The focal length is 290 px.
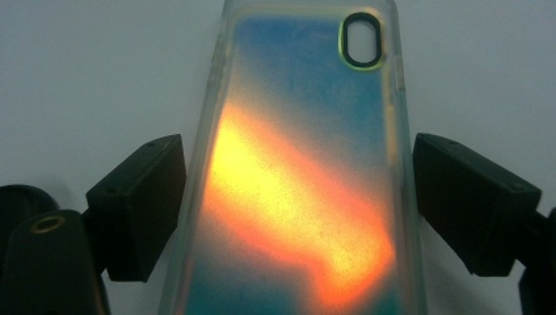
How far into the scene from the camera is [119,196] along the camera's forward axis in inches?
2.36

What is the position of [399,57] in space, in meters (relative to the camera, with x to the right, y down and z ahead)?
(0.046, -0.038, 0.106)

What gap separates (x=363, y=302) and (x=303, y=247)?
0.021 metres

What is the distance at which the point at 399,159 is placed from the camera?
0.088 m

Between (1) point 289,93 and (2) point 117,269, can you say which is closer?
(2) point 117,269

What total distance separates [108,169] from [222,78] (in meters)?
0.054

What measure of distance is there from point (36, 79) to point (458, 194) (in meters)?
0.161

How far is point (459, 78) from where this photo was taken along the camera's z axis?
0.397 feet

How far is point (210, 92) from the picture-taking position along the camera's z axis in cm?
9.8

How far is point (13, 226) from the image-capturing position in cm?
8.3

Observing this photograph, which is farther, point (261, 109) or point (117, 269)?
point (261, 109)

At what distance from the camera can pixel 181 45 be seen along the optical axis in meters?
0.128

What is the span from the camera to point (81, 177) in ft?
0.335

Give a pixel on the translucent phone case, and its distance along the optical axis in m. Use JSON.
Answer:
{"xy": [304, 171], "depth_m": 0.087}

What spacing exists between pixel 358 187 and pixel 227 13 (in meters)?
0.086

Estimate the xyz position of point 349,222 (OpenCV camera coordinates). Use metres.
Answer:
(0.021, 0.019, 0.081)

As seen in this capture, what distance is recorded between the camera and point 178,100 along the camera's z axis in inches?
4.57
